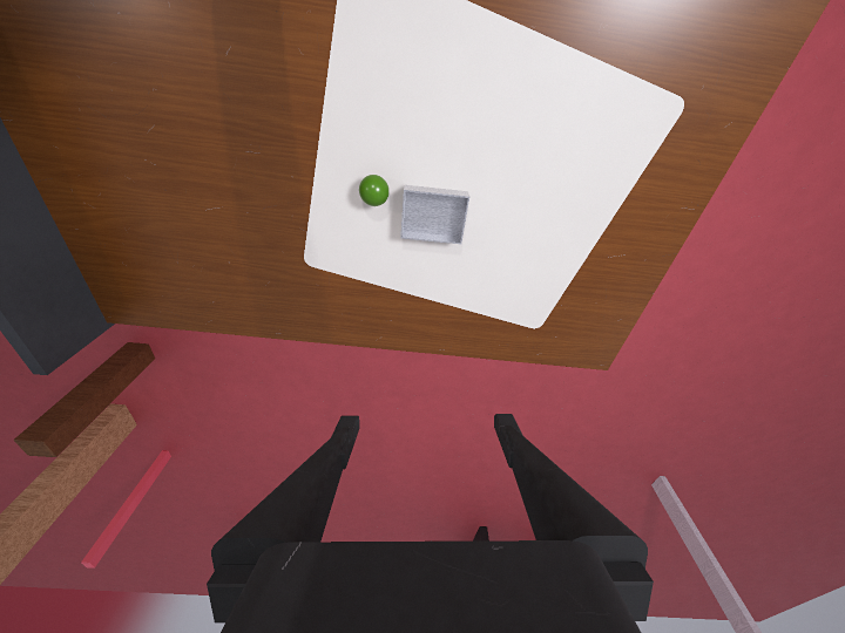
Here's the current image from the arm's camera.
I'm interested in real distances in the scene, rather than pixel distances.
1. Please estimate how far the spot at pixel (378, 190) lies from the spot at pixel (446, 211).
about 103 millimeters
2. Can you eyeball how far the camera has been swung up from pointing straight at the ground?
about 35°
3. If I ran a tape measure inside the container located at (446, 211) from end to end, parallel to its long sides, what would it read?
about 83 millimeters
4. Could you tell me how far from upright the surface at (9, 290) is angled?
about 0°
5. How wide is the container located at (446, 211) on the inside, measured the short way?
about 62 millimeters
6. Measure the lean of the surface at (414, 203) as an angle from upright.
about 90°
